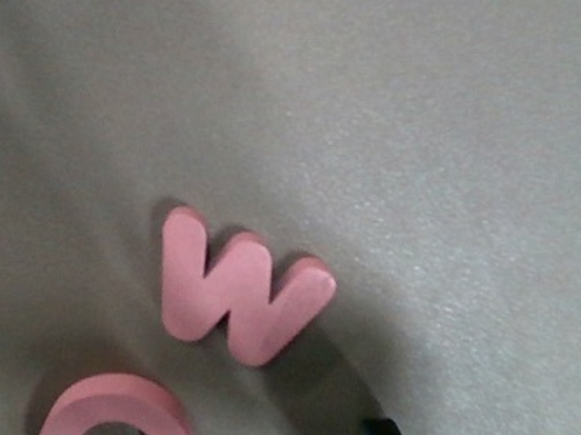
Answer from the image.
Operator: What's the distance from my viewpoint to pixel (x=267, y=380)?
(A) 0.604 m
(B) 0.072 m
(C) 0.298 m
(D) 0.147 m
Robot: D
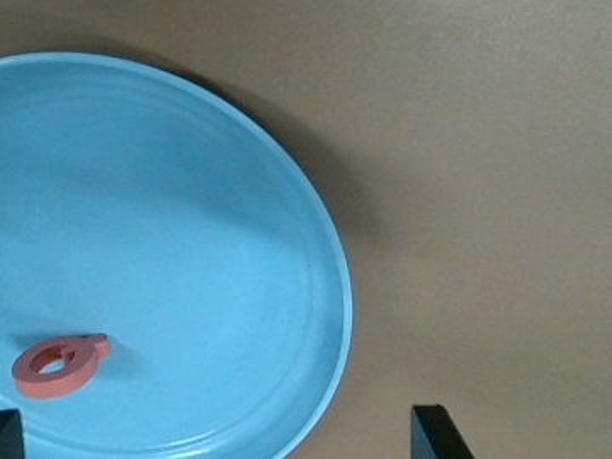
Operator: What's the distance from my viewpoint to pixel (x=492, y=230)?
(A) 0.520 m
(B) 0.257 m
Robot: B
